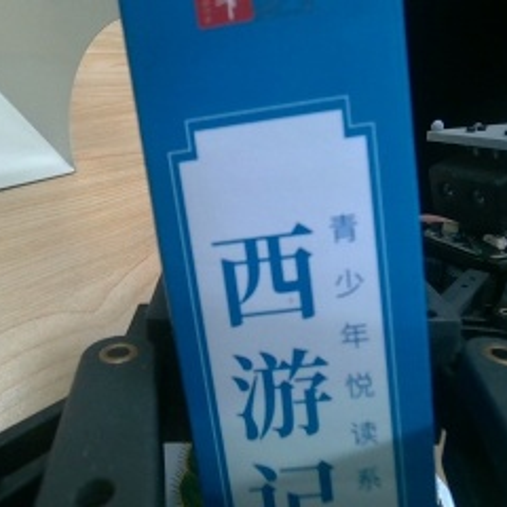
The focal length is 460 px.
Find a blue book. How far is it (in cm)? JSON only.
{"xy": [271, 85], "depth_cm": 5.8}
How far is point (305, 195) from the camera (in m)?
0.06
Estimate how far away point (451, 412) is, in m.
0.08
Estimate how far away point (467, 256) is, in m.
0.22
